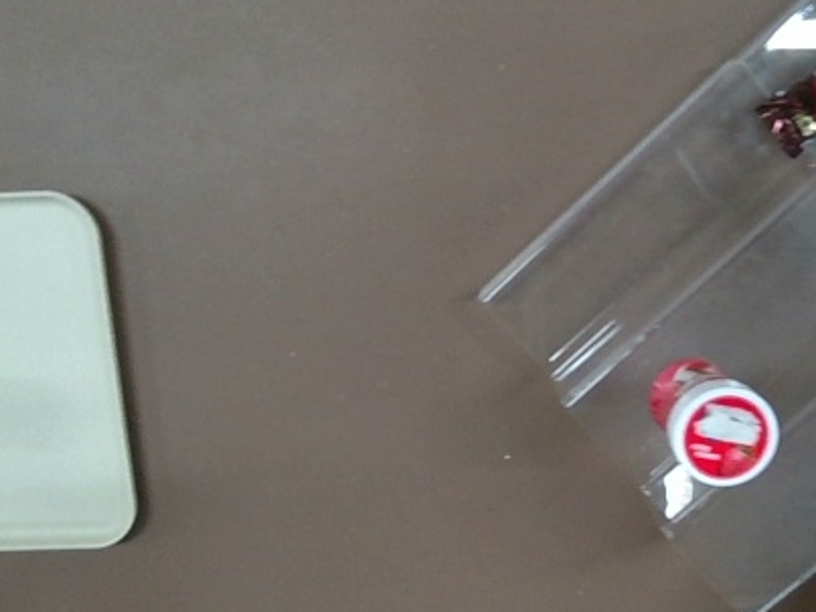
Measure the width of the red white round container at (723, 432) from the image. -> Roughly 2.0 in
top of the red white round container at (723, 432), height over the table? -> Roughly 6.8 in
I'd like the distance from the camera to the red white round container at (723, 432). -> Roughly 15.8 in
